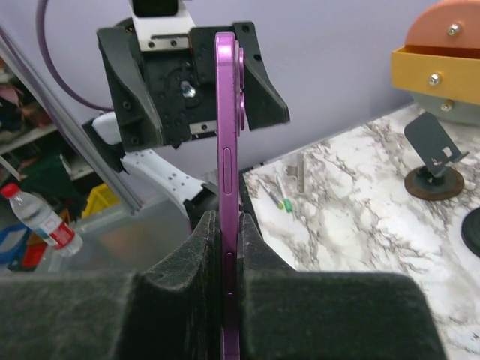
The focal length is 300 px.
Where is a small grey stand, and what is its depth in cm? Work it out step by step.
Pixel: (433, 181)
Endpoints: (435, 117), (436, 200)
Span in the image = √((436 − 435)² + (200 − 117)²) = 83 px
True span ≈ 14.4 cm
Depth = focal length × true span ÷ span in the image = 300 × 14.4 ÷ 83 = 52.0 cm
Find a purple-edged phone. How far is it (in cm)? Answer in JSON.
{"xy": [229, 54], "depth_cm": 11.1}
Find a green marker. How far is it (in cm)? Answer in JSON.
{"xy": [289, 208], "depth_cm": 62.4}
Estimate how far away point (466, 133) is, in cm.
60.6
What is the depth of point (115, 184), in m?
0.78
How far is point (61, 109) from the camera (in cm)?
63.9
